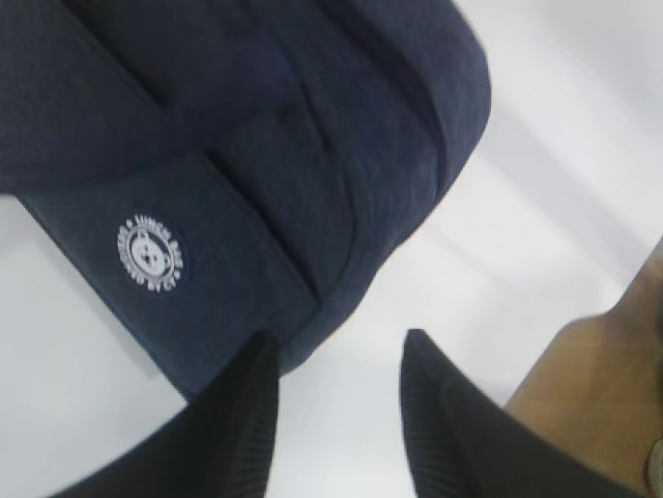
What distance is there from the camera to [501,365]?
37.3 cm

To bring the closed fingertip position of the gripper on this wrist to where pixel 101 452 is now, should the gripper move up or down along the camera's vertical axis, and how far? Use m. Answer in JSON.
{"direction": "down", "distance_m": 0.080}

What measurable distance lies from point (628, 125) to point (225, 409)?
1.767ft

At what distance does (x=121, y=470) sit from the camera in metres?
0.067

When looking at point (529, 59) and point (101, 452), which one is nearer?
point (101, 452)

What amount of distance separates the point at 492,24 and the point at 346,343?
1.088 ft

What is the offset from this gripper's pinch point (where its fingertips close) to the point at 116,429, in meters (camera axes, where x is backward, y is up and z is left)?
(-0.155, -0.070, 0.118)

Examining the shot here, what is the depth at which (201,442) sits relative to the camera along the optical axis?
7.4cm

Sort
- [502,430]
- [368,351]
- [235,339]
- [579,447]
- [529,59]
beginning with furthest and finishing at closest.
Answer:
[579,447] → [529,59] → [368,351] → [235,339] → [502,430]

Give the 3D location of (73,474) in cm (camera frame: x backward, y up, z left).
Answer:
(-26.2, -12.3, 13.2)

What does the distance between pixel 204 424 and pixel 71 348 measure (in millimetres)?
236

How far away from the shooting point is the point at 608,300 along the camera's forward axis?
0.428m

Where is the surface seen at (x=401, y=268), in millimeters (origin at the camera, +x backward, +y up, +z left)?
(-366, -26, -50)

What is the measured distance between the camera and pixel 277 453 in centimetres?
30.1

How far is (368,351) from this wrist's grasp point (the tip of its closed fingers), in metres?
0.225

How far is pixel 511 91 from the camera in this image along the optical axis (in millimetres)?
459

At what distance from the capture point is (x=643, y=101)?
52.5cm

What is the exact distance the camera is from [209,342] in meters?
0.231

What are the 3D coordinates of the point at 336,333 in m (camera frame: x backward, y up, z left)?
(-0.335, -0.066, -0.003)

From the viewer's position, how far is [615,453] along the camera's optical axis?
1164mm

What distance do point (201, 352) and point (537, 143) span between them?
350mm

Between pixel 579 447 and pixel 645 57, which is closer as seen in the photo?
pixel 645 57

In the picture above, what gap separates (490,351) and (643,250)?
0.650 ft

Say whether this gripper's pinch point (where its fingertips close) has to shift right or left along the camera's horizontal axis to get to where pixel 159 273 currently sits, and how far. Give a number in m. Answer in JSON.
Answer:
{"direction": "left", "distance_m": 0.079}

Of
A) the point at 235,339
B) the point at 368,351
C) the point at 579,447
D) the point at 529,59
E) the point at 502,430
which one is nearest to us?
the point at 502,430

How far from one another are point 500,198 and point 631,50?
0.890 feet

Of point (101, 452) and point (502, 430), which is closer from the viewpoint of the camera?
point (502, 430)
